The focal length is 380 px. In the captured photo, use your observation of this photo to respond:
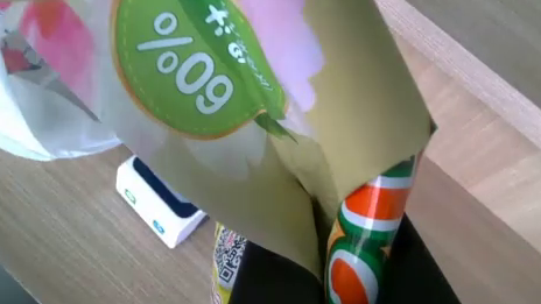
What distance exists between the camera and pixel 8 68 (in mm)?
389

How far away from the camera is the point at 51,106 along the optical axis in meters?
0.39

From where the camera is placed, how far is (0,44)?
0.39 meters

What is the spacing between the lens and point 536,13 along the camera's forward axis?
28.6 centimetres

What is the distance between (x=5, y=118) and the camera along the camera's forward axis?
376 millimetres

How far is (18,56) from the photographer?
0.40m

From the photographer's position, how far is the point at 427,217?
48.6 cm

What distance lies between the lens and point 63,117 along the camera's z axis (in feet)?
1.24

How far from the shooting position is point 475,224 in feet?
1.62
